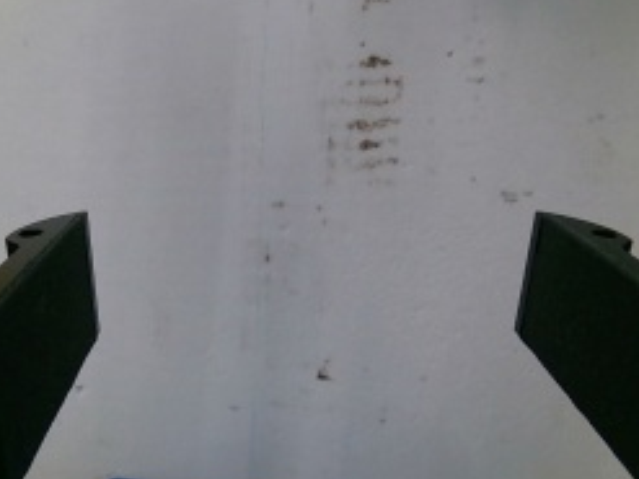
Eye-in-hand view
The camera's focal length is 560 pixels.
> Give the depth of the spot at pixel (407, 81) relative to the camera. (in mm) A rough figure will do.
Depth: 313 millimeters.
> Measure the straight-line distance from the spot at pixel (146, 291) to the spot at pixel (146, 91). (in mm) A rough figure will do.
About 120 millimeters.
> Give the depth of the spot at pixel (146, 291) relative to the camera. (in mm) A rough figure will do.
The spot at pixel (146, 291) sits about 335 millimeters away.
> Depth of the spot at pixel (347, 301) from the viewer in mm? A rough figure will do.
Roughly 327 millimeters from the viewpoint.
